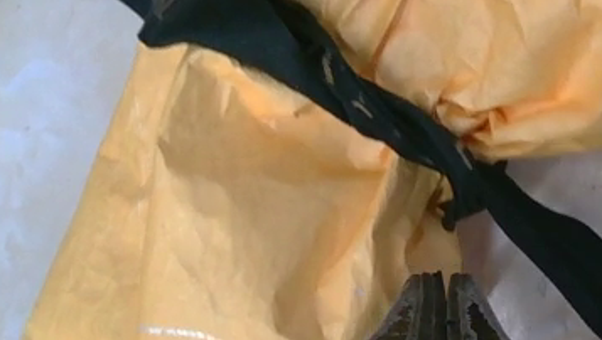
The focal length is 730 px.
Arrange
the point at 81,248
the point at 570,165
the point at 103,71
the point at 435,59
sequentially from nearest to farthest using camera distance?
the point at 435,59
the point at 570,165
the point at 81,248
the point at 103,71

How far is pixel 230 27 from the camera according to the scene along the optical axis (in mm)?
159

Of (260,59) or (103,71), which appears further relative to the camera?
(103,71)

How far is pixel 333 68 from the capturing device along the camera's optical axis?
150 mm

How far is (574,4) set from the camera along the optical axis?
119 mm

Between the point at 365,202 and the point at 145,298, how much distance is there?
0.049 metres

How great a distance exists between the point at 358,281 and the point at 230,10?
0.206 ft

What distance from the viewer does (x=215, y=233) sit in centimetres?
15.3

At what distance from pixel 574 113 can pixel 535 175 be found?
0.171ft

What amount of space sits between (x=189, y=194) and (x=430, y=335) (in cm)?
6.6

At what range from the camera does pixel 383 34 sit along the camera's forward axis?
14.8 centimetres

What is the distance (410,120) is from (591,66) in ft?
0.121

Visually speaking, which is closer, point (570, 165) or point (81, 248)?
point (570, 165)

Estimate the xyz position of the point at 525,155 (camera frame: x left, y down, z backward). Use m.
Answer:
(-0.044, -0.003, -0.139)

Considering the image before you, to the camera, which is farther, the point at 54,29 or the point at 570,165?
the point at 54,29

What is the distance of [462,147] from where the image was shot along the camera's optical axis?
141mm

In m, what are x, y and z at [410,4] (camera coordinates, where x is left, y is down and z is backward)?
(-0.022, -0.033, -0.143)

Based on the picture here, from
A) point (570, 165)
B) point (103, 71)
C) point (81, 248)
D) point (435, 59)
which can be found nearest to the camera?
point (435, 59)

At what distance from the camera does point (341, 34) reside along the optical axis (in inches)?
6.10

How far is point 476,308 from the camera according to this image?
4.54 inches

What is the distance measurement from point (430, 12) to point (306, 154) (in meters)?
0.040

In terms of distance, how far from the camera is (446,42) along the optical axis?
140mm

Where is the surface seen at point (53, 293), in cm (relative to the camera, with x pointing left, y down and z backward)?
(6.2, 3.2, -20.5)
